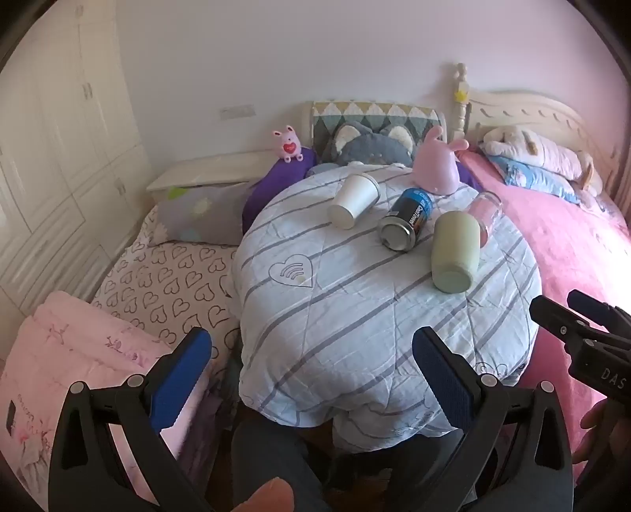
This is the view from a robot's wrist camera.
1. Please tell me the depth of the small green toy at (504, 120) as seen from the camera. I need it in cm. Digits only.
not found
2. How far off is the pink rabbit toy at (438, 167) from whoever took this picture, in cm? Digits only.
43.1
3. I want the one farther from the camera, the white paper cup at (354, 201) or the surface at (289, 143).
surface at (289, 143)
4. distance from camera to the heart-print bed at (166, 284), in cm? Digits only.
91.9
